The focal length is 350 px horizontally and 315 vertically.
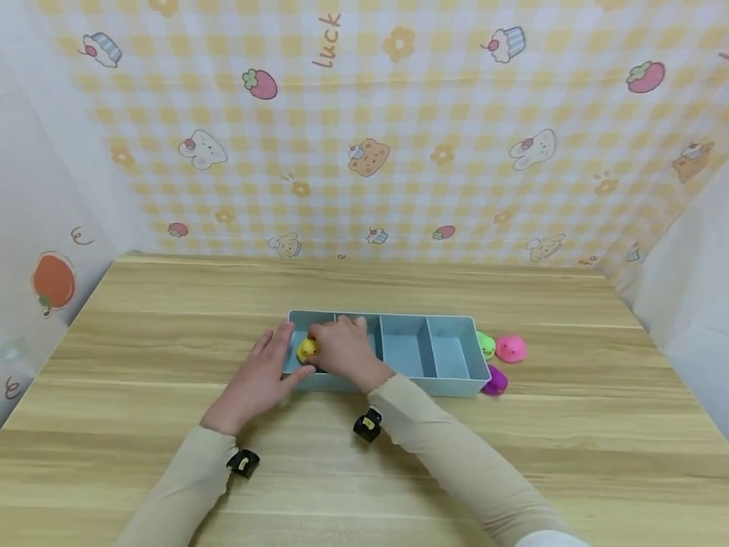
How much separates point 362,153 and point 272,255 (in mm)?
295

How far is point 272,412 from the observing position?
19.04 inches

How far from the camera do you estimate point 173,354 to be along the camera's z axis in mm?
533

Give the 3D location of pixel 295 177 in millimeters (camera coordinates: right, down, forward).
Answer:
(-114, -175, 573)

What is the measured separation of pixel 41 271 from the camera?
506 mm

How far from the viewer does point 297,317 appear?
59.0cm

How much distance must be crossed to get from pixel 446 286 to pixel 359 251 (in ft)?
0.606

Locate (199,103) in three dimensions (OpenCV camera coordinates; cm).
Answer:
(-23.0, -26.5, 47.3)

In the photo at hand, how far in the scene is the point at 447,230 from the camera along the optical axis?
68.1 cm

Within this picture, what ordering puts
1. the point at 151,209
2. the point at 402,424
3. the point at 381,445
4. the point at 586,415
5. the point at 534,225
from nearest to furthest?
1. the point at 402,424
2. the point at 381,445
3. the point at 586,415
4. the point at 151,209
5. the point at 534,225

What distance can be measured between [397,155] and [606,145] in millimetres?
311

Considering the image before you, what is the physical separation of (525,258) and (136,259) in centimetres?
78.7

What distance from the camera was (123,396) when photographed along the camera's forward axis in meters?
0.483

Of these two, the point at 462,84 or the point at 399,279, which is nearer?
the point at 462,84

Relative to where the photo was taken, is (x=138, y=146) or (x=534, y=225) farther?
(x=534, y=225)

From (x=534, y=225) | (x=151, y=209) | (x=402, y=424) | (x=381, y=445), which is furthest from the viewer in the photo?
(x=534, y=225)

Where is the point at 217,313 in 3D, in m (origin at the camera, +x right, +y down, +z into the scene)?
(-0.250, 0.075, 0.581)

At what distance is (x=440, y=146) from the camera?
1.847 ft

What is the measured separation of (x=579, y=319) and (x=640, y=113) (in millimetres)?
363

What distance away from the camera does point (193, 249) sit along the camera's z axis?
0.691 meters

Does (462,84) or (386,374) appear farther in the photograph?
(462,84)

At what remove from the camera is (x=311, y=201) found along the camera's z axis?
613mm

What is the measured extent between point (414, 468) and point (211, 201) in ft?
1.825
